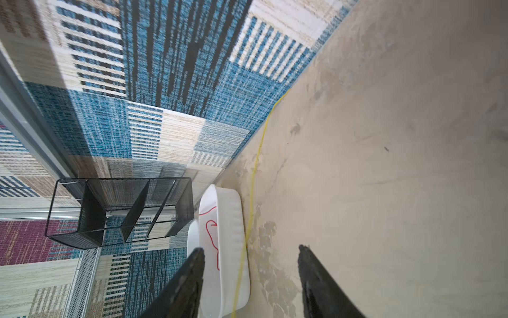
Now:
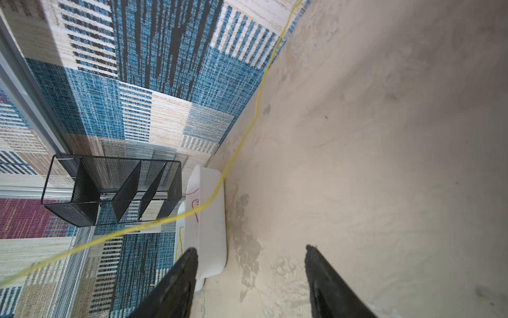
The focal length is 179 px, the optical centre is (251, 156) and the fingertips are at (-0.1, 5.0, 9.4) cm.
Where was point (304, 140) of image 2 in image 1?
[354, 172]
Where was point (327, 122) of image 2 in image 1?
[389, 155]
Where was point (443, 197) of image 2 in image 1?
out of view
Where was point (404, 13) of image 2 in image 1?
out of view
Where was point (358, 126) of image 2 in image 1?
[442, 167]
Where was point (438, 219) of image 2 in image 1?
out of view
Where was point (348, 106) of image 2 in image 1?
[421, 138]
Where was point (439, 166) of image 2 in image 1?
out of view
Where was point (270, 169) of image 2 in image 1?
[304, 199]
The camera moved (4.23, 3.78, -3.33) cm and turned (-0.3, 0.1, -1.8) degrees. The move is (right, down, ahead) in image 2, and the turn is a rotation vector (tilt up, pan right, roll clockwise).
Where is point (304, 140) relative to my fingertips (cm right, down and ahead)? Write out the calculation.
In image 1: (354, 172)
Lens distortion: small
Without the rotation = (354, 172) rotated by (0.3, -0.1, 1.8) degrees = (353, 174)
Parallax in x = 353 - 304 = 49 px
Pixels from centre = 353 - 251 = 102 px
Depth = (focal length * move right - pixels from centre * move ahead) / parallax = (179 * 4.23 - 102 * (-3.33)) / 49 = (757.17 - (-339.66)) / 49 = 1096.83 / 49 = 22.4 cm
Right of the camera = (x - centre x) * depth / focal length = (304 - 251) * 22.4 / 179 = 6.6 cm
Down from the camera = (y - centre y) * depth / focal length = (140 - 156) * 22.4 / 179 = -2.0 cm
Offset = (right, down, depth) - fingertips = (6.6, -2.0, 22.4) - (-0.1, 5.0, 9.4) = (6.7, -7.0, 13.0) cm
Would the fingertips close on that exact spot? no
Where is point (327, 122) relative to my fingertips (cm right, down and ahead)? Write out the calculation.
In image 1: (389, 155)
Lens distortion: small
Without the rotation = (389, 155) rotated by (0.3, -0.1, 1.8) degrees = (388, 158)
Parallax in x = 388 - 327 = 61 px
Pixels from centre = 388 - 251 = 137 px
Depth = (focal length * move right - pixels from centre * move ahead) / parallax = (179 * 4.23 - 137 * (-3.33)) / 61 = (757.17 - (-456.21)) / 61 = 1213.38 / 61 = 19.9 cm
Right of the camera ~ 8.5 cm
Down from the camera ~ -3.6 cm
Offset = (right, down, depth) - fingertips = (8.5, -3.6, 19.9) - (-0.1, 5.0, 9.4) = (8.6, -8.6, 10.5) cm
Would the fingertips close on that exact spot? no
